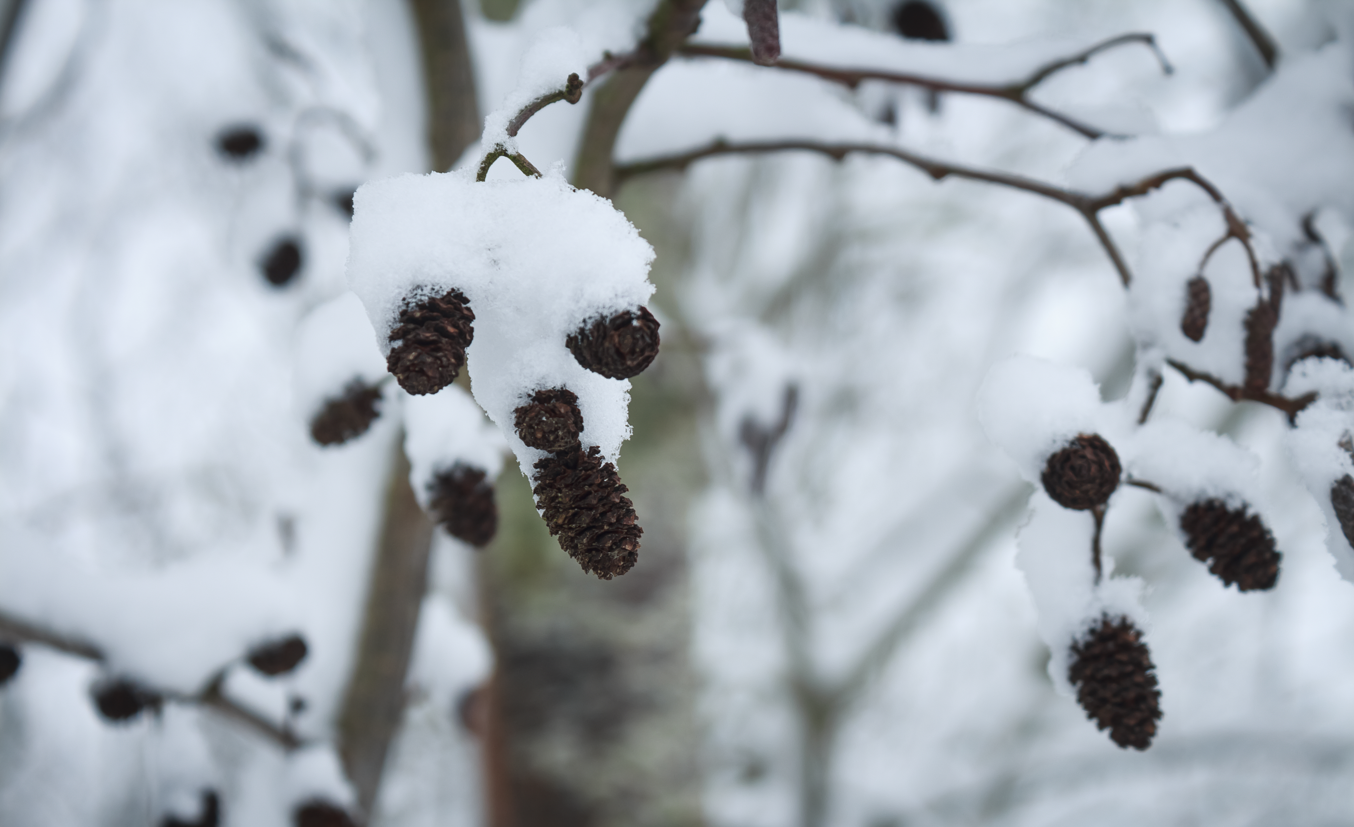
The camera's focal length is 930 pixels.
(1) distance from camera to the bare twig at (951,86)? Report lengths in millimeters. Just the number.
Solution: 135
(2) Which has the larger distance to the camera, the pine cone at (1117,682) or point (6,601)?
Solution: point (6,601)
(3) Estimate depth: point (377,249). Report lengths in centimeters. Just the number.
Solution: 8.5
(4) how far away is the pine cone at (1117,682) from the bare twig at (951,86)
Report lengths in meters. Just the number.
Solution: 0.084
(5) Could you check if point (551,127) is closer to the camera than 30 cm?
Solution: Yes
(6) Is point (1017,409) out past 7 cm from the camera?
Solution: Yes
